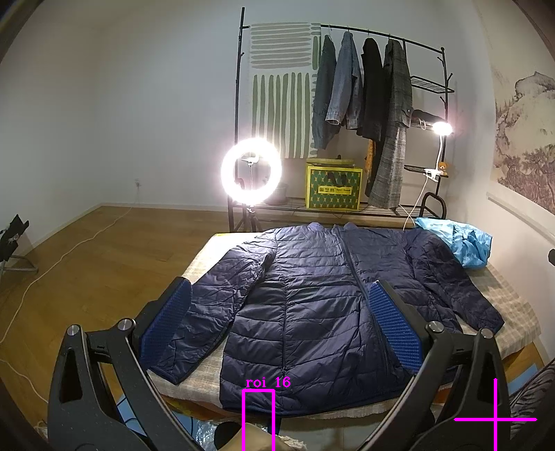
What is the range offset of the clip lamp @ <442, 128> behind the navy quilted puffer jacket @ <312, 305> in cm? 35.6
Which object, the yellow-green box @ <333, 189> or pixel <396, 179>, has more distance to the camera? yellow-green box @ <333, 189>
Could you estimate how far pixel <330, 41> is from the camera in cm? 79.2
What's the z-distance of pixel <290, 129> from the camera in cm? 114.6
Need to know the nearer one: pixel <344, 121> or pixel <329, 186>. pixel <344, 121>
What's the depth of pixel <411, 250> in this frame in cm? 60.5
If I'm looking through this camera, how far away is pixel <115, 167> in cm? 176.9
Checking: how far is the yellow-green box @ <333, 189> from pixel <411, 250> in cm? 68.2
